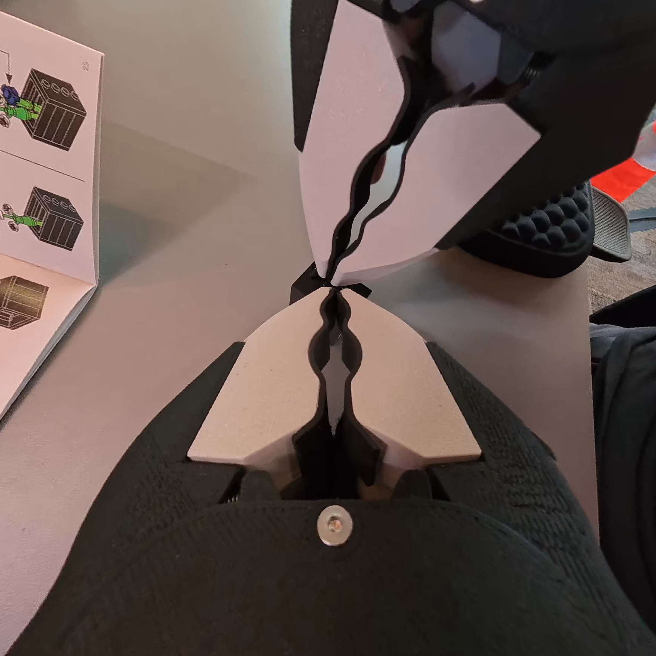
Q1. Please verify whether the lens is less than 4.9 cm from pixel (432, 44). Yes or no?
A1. No

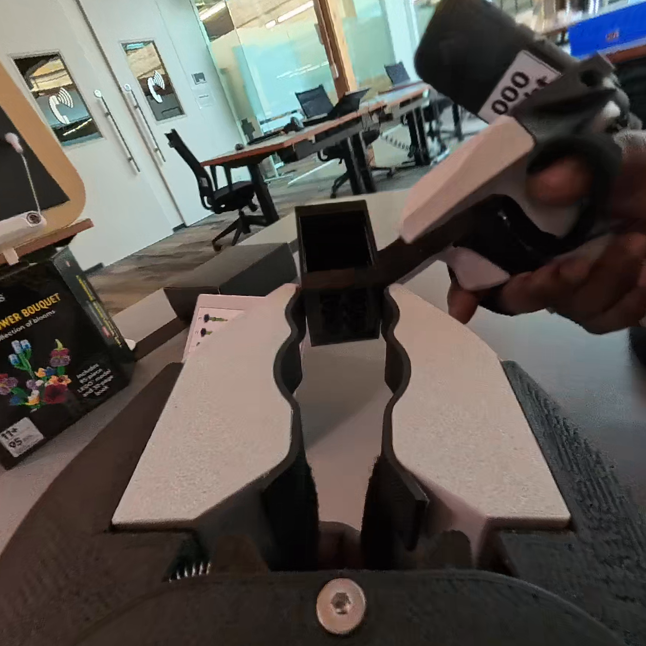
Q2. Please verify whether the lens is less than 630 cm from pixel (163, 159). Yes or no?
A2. Yes

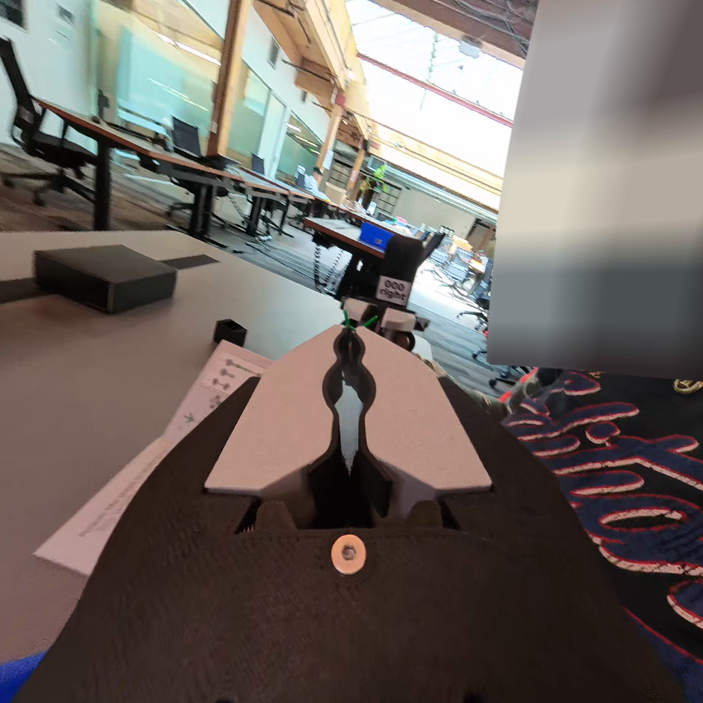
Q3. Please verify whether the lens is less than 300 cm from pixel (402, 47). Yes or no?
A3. No

